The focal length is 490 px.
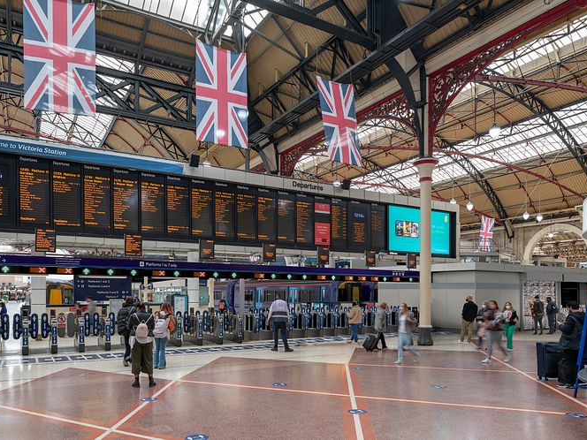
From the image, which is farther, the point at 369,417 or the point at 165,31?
the point at 165,31

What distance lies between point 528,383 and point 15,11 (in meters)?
19.0

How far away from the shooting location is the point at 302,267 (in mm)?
15799

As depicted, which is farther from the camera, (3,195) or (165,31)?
(165,31)

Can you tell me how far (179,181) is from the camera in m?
14.6

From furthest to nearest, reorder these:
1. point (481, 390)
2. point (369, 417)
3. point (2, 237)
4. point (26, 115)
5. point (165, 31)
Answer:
point (26, 115)
point (165, 31)
point (2, 237)
point (481, 390)
point (369, 417)

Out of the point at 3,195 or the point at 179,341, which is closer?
the point at 3,195

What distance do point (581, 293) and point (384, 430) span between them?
70.4 feet

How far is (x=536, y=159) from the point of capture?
1351 inches

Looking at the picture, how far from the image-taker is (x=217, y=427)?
618 cm

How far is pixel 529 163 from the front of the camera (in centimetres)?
3528

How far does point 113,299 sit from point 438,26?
1157cm

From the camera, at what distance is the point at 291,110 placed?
1852 cm

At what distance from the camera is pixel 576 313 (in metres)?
8.91

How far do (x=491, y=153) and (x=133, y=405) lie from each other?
109 feet

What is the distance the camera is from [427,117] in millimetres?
15508

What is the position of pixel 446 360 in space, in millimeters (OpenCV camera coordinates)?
(3818, 3489, 12232)

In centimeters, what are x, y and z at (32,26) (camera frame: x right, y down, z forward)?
(-502, -373, 939)

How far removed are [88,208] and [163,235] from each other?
2124 millimetres

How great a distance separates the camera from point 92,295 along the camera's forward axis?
13493mm

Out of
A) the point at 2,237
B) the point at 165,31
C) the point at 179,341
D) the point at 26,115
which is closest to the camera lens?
the point at 2,237

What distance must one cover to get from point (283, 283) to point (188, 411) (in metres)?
16.9

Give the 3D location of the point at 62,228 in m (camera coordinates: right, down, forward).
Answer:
(-6.00, 0.22, 12.70)
